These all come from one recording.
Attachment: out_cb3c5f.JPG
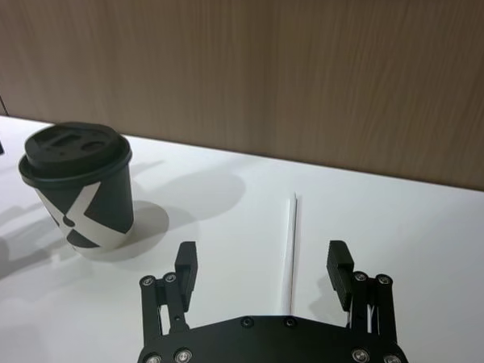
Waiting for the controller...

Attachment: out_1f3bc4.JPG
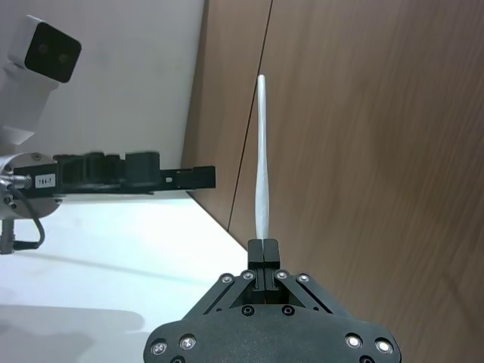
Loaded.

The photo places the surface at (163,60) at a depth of 82.2cm.
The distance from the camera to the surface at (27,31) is 23.8cm.
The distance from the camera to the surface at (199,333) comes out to 10.1cm.
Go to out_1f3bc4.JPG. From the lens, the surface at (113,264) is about 48.9cm away.
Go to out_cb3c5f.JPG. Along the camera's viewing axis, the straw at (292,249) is 33.3cm out.
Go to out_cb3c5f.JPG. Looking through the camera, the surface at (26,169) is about 25.9cm away.
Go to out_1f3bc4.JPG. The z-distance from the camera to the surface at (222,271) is 52.9cm.
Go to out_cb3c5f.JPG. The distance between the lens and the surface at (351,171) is 41.8cm.
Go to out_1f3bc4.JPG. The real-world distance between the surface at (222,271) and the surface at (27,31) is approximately 42.7cm.
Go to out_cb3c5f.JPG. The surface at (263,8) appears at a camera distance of 35.5cm.
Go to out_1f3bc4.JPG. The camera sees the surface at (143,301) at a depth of 42.1cm.
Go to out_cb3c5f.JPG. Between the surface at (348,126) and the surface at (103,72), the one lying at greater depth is the surface at (103,72).
